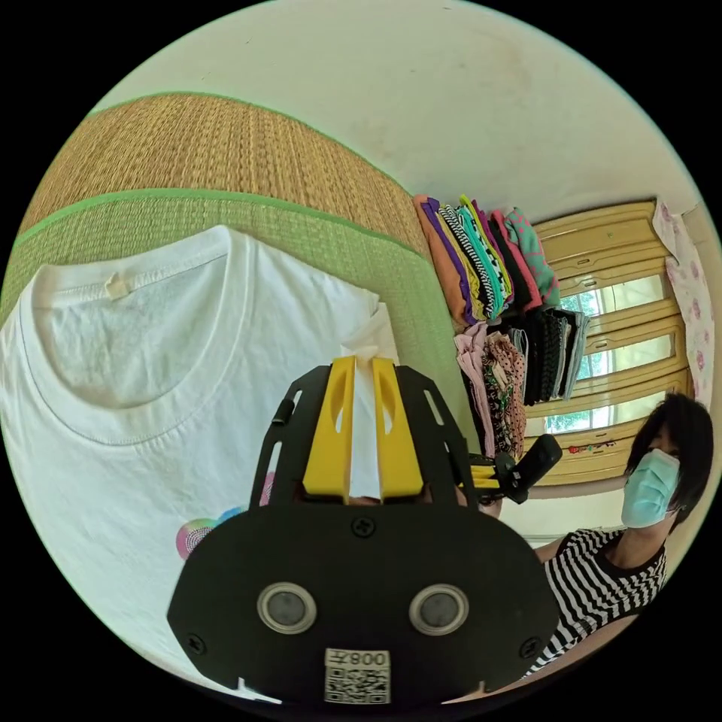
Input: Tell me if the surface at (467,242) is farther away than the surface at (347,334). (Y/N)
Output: Y
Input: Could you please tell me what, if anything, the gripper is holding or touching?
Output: The gripper appears to be pinching part of the white shirt between its yellow jaws.
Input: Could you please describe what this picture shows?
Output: This fisheye view shows a black and yellow gripper over a white T-shirt laid on a woven mat, with stacks of folded clothes, a window and a person in a face mask and striped top nearby.
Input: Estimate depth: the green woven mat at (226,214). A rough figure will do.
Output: About 15 cm.
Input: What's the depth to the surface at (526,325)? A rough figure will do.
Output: The camera is 82 cm from the surface at (526,325).
